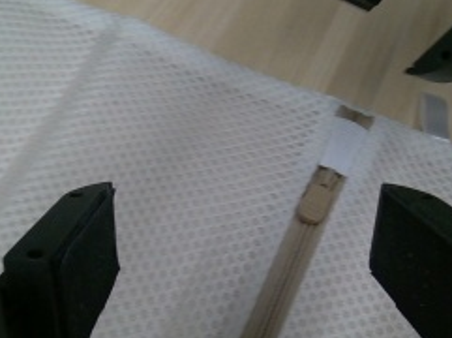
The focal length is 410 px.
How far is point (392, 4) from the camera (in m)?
0.209
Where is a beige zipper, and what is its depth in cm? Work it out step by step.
Location: (304, 233)
Opposite edges: (257, 297), (287, 310)
Size in pixels = √((287 − 257)² + (310 − 297)²) = 33 px
True size ≈ 1.2 cm
Depth = focal length × true size / size in pixels = 410 × 1.2 / 33 = 14.9 cm
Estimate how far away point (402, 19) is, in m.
0.206
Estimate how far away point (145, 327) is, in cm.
14.3
